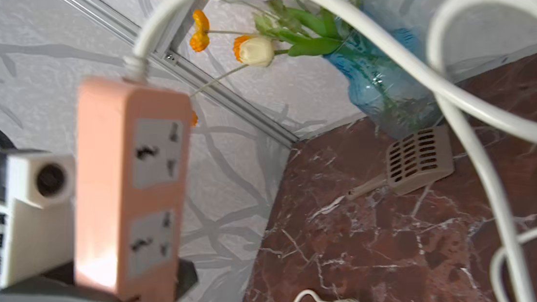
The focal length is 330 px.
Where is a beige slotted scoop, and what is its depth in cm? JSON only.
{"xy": [418, 160], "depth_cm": 48.0}
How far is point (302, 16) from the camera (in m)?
0.471
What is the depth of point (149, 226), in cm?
18.4
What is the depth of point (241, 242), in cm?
82.8
